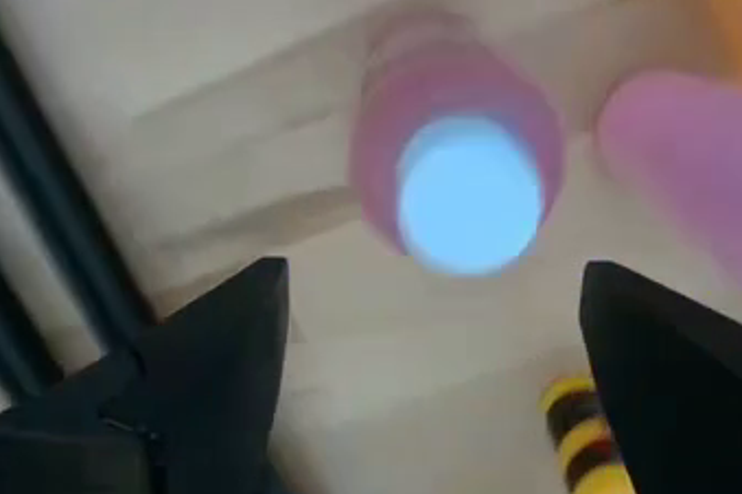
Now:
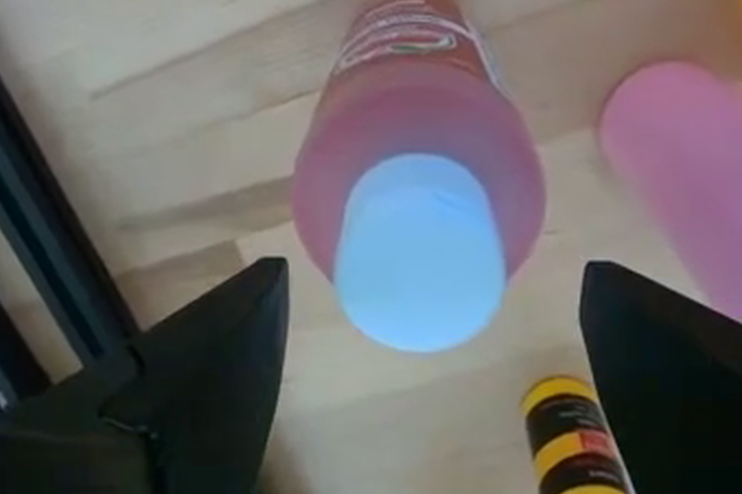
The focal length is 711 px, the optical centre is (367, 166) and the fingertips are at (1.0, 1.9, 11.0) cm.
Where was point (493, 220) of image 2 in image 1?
[529, 162]
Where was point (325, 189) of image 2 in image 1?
[378, 160]
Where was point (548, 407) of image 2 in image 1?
[566, 402]
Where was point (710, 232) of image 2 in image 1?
[701, 200]
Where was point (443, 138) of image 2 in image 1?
[481, 103]
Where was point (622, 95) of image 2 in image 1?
[616, 100]
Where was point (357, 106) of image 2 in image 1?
[403, 86]
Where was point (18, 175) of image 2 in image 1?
[62, 202]
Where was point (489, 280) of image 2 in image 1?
[530, 212]
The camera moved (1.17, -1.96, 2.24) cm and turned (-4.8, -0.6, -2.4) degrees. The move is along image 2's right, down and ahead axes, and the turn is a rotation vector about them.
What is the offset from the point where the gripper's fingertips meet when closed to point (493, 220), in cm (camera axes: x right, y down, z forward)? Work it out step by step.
Same point in image 1: (529, 162)
Lens distortion: small
With the camera's turn undone = (529, 162) rotated by (4.8, 0.6, 2.4) degrees = (539, 109)
Disparity in y = 109 - 220 = -111 px
Pixels from centre = 109 - 166 = -57 px
Depth = (focal length * move down - pixels from centre * move ahead) / disparity = (711 * (-1.96) - (-57) * 2.24) / (-111) = (-1393.56 - (-127.68)) / (-111) = -1265.88 / (-111) = 11.4 cm
Right of the camera = (x - centre x) * depth / focal length = (493 - 367) * 11.4 / 711 = 2.0 cm
Down from the camera = (y - centre y) * depth / focal length = (220 - 166) * 11.4 / 711 = 0.9 cm
From the fingertips = (right, down, depth) - fingertips = (2.0, 0.9, 11.4) - (1.0, 1.9, 11.0) = (1.0, -1.0, 0.4) cm
Between the fingers? maybe
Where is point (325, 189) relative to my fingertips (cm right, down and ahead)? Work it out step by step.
Same point in image 1: (378, 160)
Lens distortion: small
With the camera's turn undone = (378, 160) rotated by (4.8, 0.6, 2.4) degrees = (387, 101)
Disparity in y = 101 - 189 = -88 px
Pixels from centre = 101 - 166 = -65 px
Depth = (focal length * move down - pixels from centre * move ahead) / disparity = (711 * (-1.96) - (-65) * 2.24) / (-88) = (-1393.56 - (-145.6)) / (-88) = -1247.96 / (-88) = 14.2 cm
Right of the camera = (x - centre x) * depth / focal length = (325 - 367) * 14.2 / 711 = -0.8 cm
Down from the camera = (y - centre y) * depth / focal length = (189 - 166) * 14.2 / 711 = 0.5 cm
From the fingertips = (right, down, depth) - fingertips = (-0.8, 0.5, 14.2) - (1.0, 1.9, 11.0) = (-1.8, -1.4, 3.2) cm
Between the fingers? no
